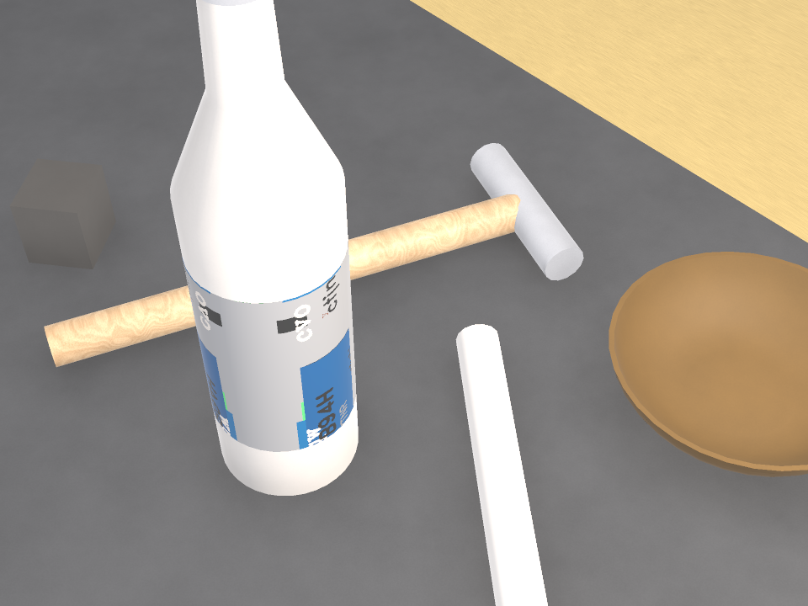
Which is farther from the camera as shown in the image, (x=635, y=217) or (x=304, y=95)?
(x=304, y=95)

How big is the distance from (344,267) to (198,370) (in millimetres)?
182

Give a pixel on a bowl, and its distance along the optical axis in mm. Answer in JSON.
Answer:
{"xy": [720, 358], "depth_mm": 667}

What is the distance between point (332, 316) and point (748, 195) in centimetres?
136.8

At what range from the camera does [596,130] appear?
0.82m

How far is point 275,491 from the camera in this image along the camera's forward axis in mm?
605

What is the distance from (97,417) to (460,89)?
375 mm

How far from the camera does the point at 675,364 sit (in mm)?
664

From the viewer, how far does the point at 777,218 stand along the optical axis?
172.5 centimetres

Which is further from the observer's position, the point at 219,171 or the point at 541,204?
the point at 541,204

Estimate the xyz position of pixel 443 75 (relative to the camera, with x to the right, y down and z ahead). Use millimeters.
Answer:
(30, -173, 865)

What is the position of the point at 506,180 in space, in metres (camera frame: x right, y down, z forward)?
(0.067, -0.080, 0.743)

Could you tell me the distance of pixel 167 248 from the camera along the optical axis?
73.7cm

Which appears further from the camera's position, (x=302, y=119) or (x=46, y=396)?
(x=46, y=396)

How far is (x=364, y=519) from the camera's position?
59.7 cm

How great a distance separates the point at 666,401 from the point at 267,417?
0.760 ft

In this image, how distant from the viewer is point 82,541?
0.59 m

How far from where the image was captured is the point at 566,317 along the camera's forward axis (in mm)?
695
